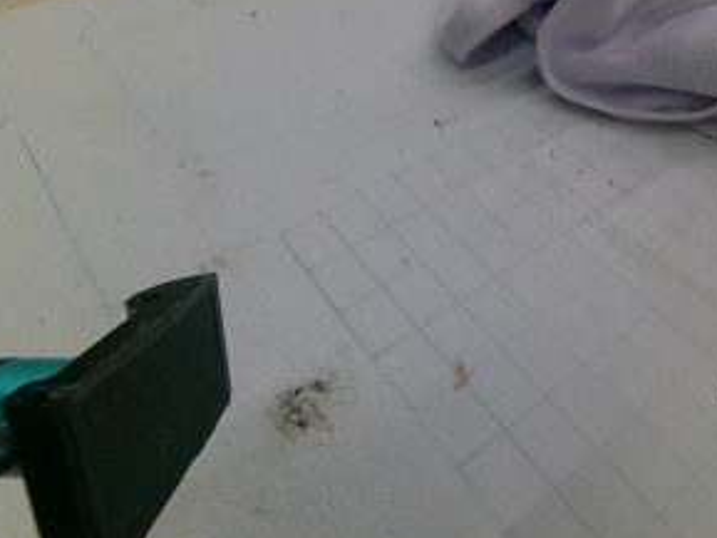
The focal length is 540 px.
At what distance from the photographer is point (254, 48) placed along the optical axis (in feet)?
1.043

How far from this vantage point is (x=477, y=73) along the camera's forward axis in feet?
0.958

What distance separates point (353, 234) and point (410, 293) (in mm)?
38

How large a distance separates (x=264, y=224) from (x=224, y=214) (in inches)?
0.74

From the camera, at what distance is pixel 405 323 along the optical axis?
7.80 inches

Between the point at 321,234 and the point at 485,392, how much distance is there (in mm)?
95

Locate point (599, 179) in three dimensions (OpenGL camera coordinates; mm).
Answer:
(111, 41, -236)

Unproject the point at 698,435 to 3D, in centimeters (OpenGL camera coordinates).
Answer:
(11.1, -5.4, -16.3)

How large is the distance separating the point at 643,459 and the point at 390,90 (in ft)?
0.699

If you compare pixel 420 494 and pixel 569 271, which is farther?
pixel 569 271

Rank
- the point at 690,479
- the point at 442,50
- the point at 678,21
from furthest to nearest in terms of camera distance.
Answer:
the point at 442,50 > the point at 678,21 > the point at 690,479

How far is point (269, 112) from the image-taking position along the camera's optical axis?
281 millimetres

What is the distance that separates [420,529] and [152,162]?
0.201 meters

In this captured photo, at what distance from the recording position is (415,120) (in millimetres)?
270

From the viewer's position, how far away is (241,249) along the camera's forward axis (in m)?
0.227

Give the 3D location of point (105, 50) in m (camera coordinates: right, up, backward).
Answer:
(-0.144, 0.126, -0.325)

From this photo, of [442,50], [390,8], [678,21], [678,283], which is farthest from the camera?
[390,8]

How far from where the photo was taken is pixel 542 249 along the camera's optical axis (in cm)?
21.5

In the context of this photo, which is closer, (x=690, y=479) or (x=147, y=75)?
(x=690, y=479)

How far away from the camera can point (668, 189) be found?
230mm

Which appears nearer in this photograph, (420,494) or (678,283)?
(420,494)

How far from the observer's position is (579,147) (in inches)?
9.85

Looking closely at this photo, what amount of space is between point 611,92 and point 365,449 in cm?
21.6
